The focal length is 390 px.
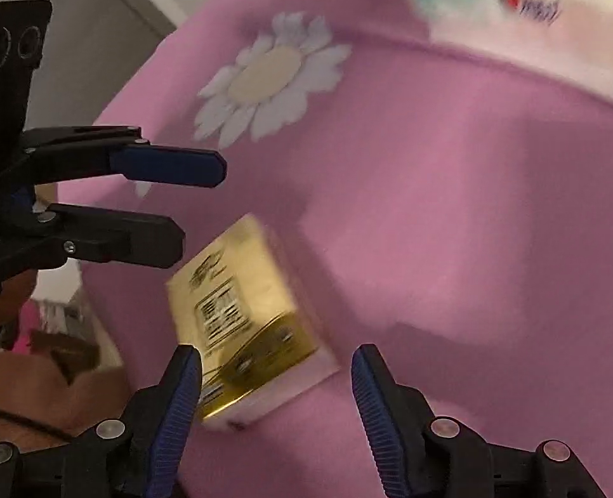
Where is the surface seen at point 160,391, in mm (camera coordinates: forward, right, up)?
(88, -36, -36)

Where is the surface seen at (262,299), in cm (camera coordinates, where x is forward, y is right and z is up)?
(13.8, -1.6, -1.8)

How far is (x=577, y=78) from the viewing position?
0.126 metres

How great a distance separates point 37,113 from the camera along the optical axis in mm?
1120

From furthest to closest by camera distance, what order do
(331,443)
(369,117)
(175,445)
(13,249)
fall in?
1. (369,117)
2. (331,443)
3. (13,249)
4. (175,445)

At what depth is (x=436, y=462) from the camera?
2.84 inches

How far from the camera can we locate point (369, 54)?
0.713ft

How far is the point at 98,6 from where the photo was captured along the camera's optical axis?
1070mm

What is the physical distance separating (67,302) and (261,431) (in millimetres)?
1793

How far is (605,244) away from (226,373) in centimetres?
14.1

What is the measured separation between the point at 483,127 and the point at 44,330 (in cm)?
172.6

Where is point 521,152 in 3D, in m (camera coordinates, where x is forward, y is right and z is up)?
(0.139, 0.088, 0.039)

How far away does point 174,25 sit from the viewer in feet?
4.201

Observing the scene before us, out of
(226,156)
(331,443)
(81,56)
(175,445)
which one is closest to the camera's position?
(175,445)

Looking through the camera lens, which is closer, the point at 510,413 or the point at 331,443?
the point at 510,413

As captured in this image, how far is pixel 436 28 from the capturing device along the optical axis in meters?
0.172

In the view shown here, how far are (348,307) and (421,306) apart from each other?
0.095 ft

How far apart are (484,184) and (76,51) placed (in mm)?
1482

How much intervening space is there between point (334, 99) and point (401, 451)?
0.620ft

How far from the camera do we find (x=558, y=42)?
0.392 ft

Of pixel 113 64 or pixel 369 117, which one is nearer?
pixel 369 117

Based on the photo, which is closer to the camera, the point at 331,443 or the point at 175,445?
the point at 175,445

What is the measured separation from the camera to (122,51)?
1.213 meters
